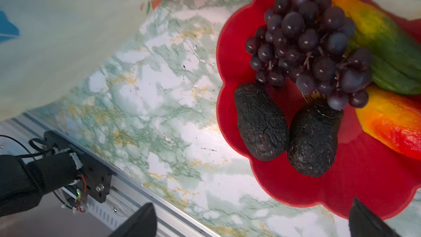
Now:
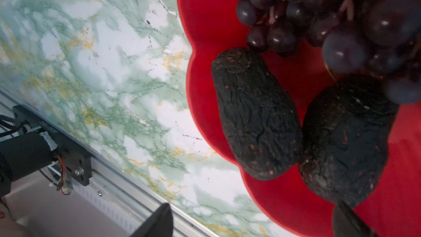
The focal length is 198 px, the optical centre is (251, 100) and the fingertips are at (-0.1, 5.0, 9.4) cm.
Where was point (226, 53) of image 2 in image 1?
[244, 85]
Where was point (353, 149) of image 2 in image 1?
[317, 137]
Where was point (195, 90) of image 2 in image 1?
[222, 107]
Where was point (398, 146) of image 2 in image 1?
[349, 144]
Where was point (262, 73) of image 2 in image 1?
[265, 97]
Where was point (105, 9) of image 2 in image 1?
[151, 56]
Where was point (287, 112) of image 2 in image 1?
[280, 117]
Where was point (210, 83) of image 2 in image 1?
[233, 103]
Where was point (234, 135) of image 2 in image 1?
[250, 131]
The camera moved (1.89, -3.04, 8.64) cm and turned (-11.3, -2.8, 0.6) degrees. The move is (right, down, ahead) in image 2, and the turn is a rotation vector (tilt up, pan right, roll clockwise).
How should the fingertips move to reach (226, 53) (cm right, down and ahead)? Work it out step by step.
Same point in image 1: (244, 85)
Lens distortion: small
Corrected for the turn = (244, 85) rotated by (11.3, 2.8, -0.6) degrees = (253, 45)
Shift in x = 253 - 226 = 27 px
Pixels from centre = 253 - 251 = 2 px
Depth = (focal length × move right - pixels from centre × move ahead) / shift = (198 × 1.89 - 2 × 8.64) / 27 = (374.22 - 17.28) / 27 = 356.94 / 27 = 13.2 cm
Right of the camera ≈ -1.7 cm
Down from the camera ≈ -2.9 cm
Offset = (right, down, depth) - fingertips = (-1.7, -2.9, 13.2) - (-0.1, 5.0, 9.4) = (-1.6, -7.9, 3.8) cm
If I closed now, would that point be between the fingertips? no
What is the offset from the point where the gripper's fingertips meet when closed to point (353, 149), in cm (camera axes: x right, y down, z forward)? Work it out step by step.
Same point in image 1: (317, 137)
Lens distortion: small
Corrected for the turn = (317, 137) rotated by (11.3, 2.8, -0.6) degrees = (327, 97)
Shift in y = 97 - 149 = -52 px
Pixels from centre = 97 - 100 = -3 px
Depth = (focal length × move down - pixels from centre × move ahead) / shift = (198 × (-3.04) - (-3) × 8.64) / (-52) = (-601.92 - (-25.92)) / (-52) = -576 / (-52) = 11.1 cm
Right of the camera = (x - centre x) × depth / focal length = (353 - 251) × 11.1 / 198 = 5.7 cm
Down from the camera = (y - centre y) × depth / focal length = (149 - 100) × 11.1 / 198 = 2.7 cm
Offset = (right, down, depth) - fingertips = (5.7, 2.7, 11.1) - (-0.1, 5.0, 9.4) = (5.8, -2.3, 1.7) cm
If I closed now, would that point be between the fingertips? no
